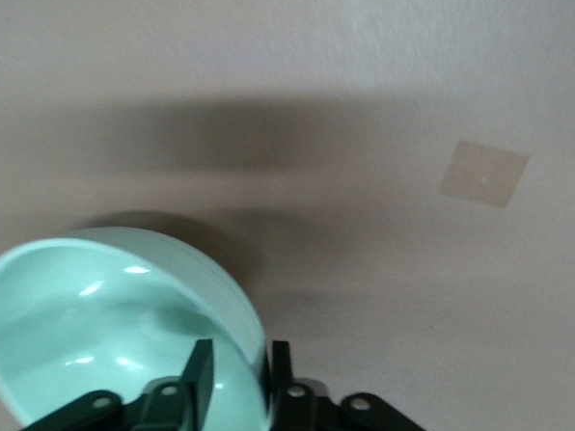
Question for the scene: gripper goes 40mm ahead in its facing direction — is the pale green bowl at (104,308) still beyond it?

nope

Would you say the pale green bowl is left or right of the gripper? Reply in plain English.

Compared with the jaws, the pale green bowl is off to the left.

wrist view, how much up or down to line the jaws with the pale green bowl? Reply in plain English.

In the wrist view, the vertical jog that puts the tool tip in line with the pale green bowl is 15mm up.

